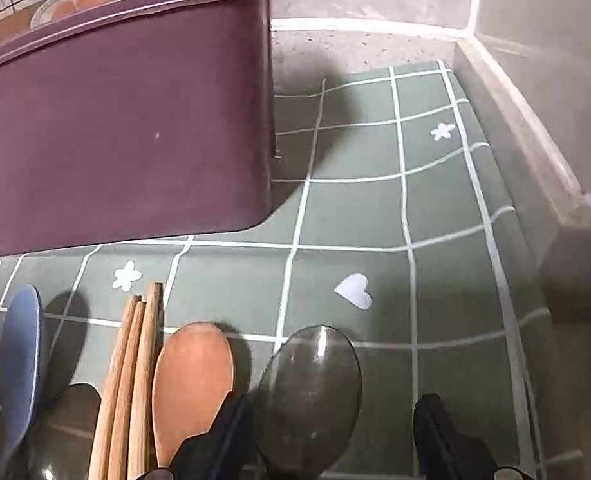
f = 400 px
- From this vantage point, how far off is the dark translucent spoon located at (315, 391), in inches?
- From where the picture was taken, the dark translucent spoon located at (315, 391) is about 4.8 in away.
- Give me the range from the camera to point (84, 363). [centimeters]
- Along the camera's viewing axis, point (84, 363) is 13.7 cm out.
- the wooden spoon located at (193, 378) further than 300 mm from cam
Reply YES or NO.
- NO
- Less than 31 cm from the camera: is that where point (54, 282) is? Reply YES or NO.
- YES
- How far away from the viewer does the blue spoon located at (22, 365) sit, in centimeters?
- The estimated depth of the blue spoon located at (22, 365) from the camera is 12.2 cm.
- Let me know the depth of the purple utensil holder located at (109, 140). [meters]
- The purple utensil holder located at (109, 140) appears at a camera distance of 0.143 m.
